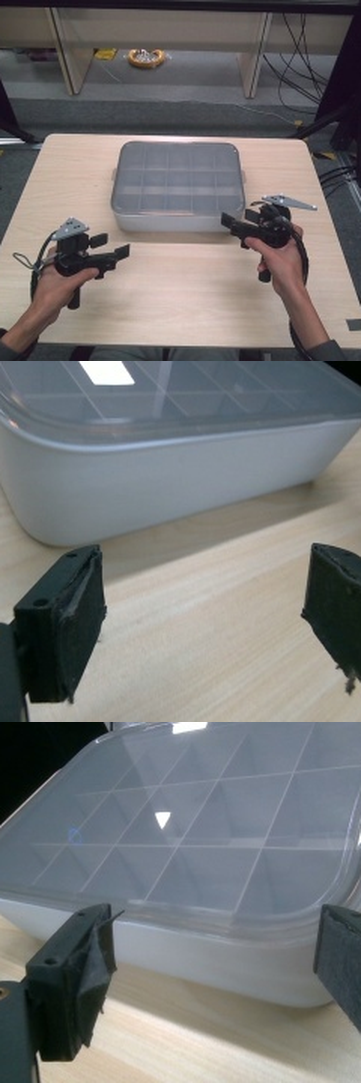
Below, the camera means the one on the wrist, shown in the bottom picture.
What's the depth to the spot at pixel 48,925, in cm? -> The camera is 24.9 cm from the spot at pixel 48,925.
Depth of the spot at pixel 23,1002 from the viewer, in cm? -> About 6.3 cm.
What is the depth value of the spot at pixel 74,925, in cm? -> Estimated at 8.5 cm.
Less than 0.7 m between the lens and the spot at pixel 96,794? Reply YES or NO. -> YES
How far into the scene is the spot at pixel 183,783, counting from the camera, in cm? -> About 27.2 cm from the camera.
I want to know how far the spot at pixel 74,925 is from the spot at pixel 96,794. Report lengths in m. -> About 0.253 m.
